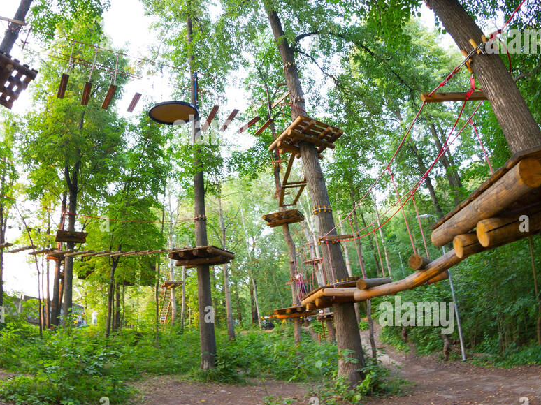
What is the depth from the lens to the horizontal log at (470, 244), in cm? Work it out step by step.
Opposite edges: (454, 250), (478, 240)
Real size across the view ≈ 29.5 cm
Size in pixels = √((478 − 454)² + (250 − 240)²) = 26 px
Focal length ≈ 470 px
Depth = focal length × real size / size in pixels = 470 × 29.5 / 26 = 533.3 cm
